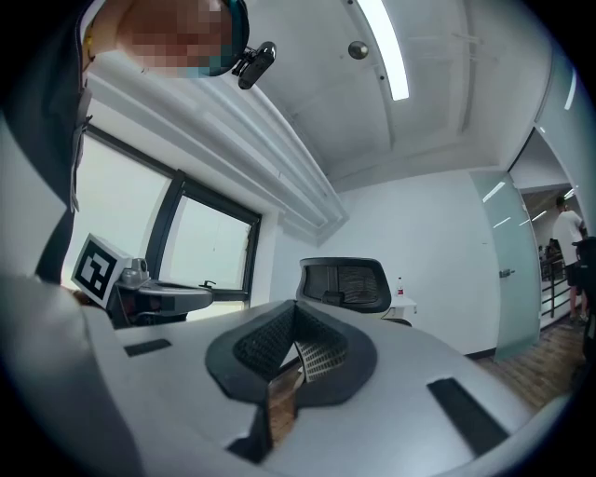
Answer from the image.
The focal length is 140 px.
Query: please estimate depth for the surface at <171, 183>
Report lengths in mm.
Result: 811 mm.
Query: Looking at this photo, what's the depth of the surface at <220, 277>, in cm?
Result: 116.8 cm.
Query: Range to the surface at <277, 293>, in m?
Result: 1.309 m.
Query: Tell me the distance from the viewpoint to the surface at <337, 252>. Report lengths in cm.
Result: 200.8 cm.
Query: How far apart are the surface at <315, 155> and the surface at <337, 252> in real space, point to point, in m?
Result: 1.688 m.
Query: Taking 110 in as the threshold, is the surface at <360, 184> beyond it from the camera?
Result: No.
